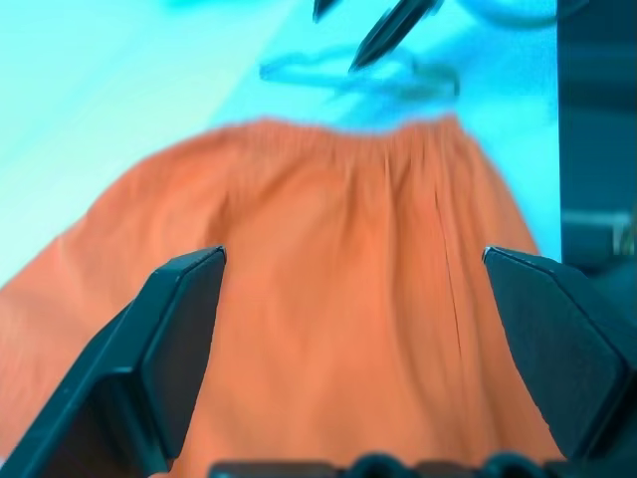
Please tell me the depth of the spot at x=297, y=241 as seen from the camera. Measure in inches.
Answer:
11.8 inches
Camera distance of the spot at x=217, y=198? Measure in inches.
Answer:
13.4 inches
Please determine how far apart the spot at x=260, y=165 and the spot at x=542, y=285 are. Measure in inches.
Answer:
12.1 inches
Estimate depth: the spot at x=56, y=240. Measure in inches.
Answer:
14.8 inches
Identify the one closer to the camera: the spot at x=542, y=285 or the spot at x=260, y=165.
Answer:
the spot at x=542, y=285
The spot at x=320, y=285 is less than 20 inches from camera, true? (Y/N)
Answer:
Y
is the spot at x=324, y=217 closer than 7 inches to the camera
(Y/N)
Answer:
N
